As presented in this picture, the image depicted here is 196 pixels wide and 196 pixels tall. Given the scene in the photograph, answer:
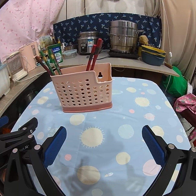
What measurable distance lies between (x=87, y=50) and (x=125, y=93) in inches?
27.39

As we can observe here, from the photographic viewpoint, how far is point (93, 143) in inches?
9.04

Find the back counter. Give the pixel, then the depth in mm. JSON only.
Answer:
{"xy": [119, 60], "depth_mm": 728}

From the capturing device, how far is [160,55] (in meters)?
0.572

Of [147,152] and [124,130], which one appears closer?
[147,152]

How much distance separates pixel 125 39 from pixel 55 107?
2.459 feet

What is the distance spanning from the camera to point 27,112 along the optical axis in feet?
1.112

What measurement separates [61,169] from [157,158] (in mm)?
220

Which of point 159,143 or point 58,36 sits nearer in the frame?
point 159,143

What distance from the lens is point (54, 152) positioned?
0.075 metres

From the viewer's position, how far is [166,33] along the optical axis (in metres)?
0.648

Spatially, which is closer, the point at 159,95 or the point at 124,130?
the point at 124,130

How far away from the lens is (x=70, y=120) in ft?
0.982

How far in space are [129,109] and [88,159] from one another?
0.216 metres

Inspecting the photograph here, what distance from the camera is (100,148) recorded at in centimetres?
21.5

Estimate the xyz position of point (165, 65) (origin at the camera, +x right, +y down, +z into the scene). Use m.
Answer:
(0.656, -0.328, 0.694)

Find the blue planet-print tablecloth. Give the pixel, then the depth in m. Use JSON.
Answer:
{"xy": [134, 114], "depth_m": 0.298}

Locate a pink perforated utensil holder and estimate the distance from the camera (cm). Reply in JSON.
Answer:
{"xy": [84, 92], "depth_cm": 28.1}

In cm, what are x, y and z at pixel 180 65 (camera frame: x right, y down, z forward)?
(109.6, -46.1, 83.1)

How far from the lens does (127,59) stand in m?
0.748
